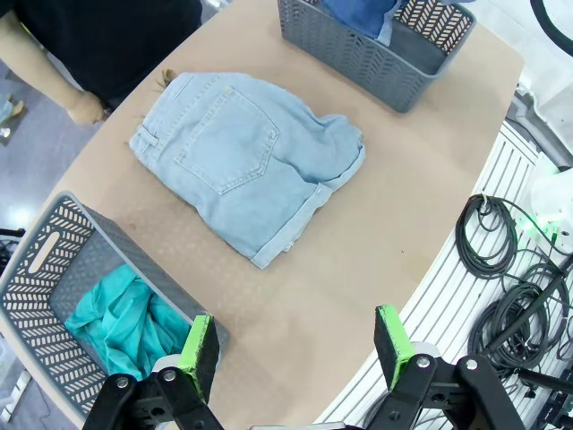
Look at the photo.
the pale blue denim shorts near [231, 142] how wide
Answer in cm. Reply in plain English.
Answer: The pale blue denim shorts near [231, 142] are roughly 20.7 cm across.
Give me the direct distance from the pale blue denim shorts near [231, 142] to the basket near [431, 30]. Answer in cm. Reply in plain English.
Answer: The distance from the pale blue denim shorts near [231, 142] to the basket near [431, 30] is 46.0 cm.
Give the depth of the basket near [431, 30] relative to the camera. Answer in cm. Reply in plain English.
Answer: The basket near [431, 30] has a depth from the camera of 52.0 cm.
Work out how far the pale blue denim shorts near [231, 142] is from the camera's viewpoint. Answer in cm. Reply in plain English.
Answer: Judging by eye, the pale blue denim shorts near [231, 142] are 41.9 cm from the camera.
